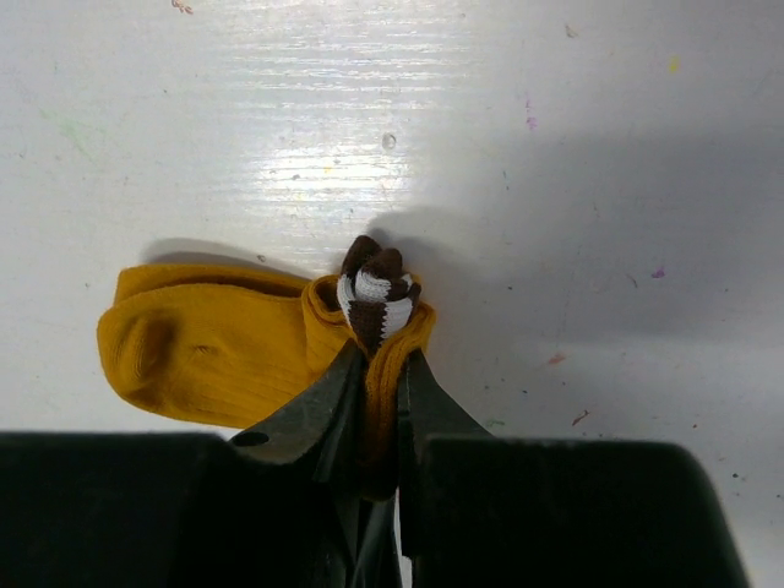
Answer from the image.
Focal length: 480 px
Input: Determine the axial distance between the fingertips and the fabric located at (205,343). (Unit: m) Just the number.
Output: 0.019
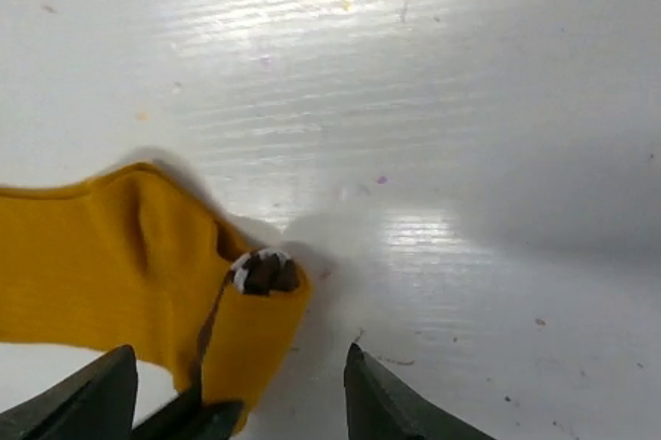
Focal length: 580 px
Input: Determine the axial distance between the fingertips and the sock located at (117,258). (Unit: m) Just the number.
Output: 0.092
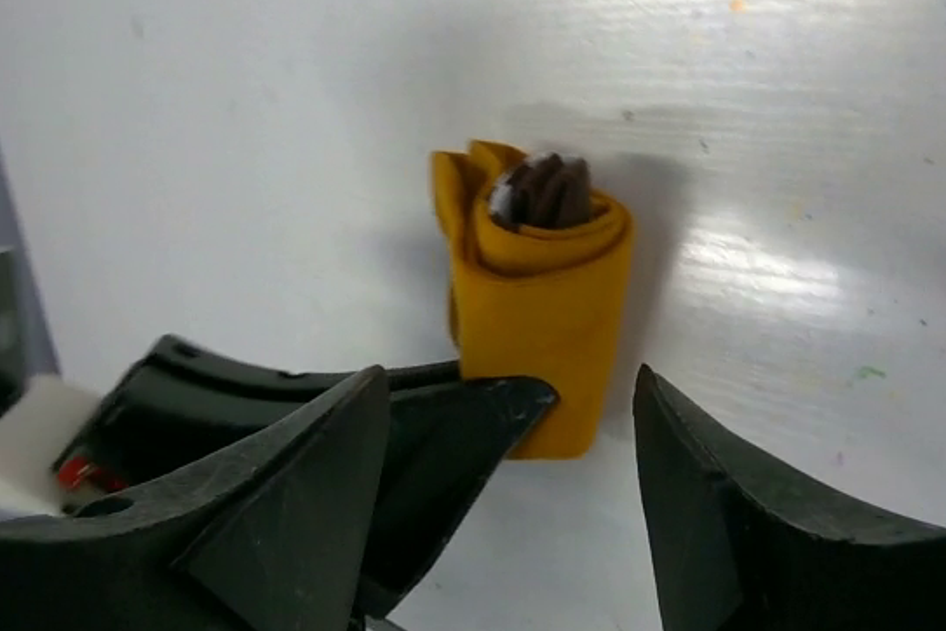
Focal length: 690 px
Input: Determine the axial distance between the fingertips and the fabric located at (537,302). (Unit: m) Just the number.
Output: 0.044
